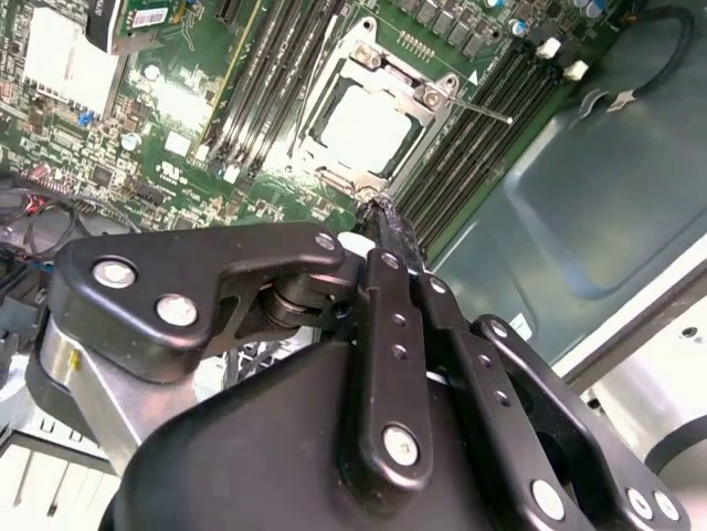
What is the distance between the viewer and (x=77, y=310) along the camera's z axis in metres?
0.067

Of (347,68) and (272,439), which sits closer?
(272,439)

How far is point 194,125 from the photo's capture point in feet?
0.869

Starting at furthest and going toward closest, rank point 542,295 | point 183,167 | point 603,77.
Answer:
point 183,167
point 603,77
point 542,295

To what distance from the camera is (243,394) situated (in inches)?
2.74

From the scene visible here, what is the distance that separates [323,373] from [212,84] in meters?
0.223

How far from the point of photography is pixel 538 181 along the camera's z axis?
0.252 meters

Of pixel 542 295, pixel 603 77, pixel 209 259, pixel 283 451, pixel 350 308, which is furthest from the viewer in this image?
pixel 603 77

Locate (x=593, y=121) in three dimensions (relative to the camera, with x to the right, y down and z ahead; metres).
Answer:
(0.128, -0.075, 0.230)

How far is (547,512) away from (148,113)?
10.97 inches

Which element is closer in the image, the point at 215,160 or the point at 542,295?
the point at 542,295

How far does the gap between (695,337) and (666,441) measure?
0.086 meters

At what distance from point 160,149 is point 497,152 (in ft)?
0.689

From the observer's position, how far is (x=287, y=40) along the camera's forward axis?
0.237 m

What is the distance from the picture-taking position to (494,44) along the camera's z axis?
0.786ft

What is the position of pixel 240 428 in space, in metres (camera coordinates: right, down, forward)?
(-0.016, 0.024, 0.063)

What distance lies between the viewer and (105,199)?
29.2 centimetres

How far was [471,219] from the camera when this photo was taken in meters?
0.293

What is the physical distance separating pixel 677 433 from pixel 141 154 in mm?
405

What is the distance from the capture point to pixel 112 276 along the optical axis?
71mm

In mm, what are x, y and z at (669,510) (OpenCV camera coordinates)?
(63, 49, 85)

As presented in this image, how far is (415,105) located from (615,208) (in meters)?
0.119

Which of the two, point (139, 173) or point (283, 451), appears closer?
point (283, 451)
